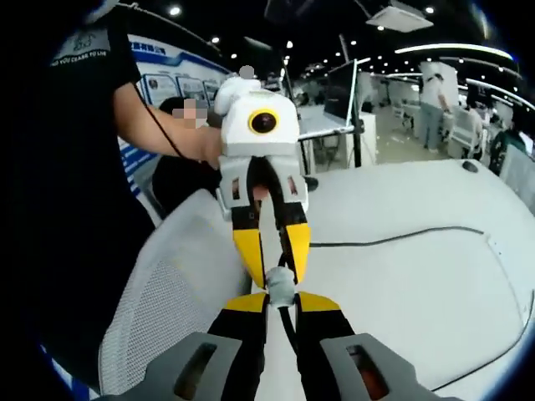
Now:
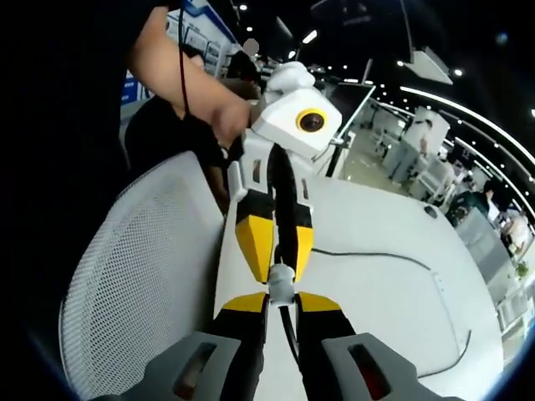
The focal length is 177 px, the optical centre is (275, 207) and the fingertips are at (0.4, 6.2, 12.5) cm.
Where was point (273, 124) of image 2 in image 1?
[235, 142]
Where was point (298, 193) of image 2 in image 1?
[285, 192]
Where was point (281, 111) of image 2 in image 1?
[233, 128]
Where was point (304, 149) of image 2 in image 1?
[279, 147]
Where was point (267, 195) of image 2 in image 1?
[249, 207]
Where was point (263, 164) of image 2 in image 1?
[242, 180]
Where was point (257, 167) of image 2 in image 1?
[236, 185]
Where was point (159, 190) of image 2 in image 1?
[178, 232]
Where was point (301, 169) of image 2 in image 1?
[286, 167]
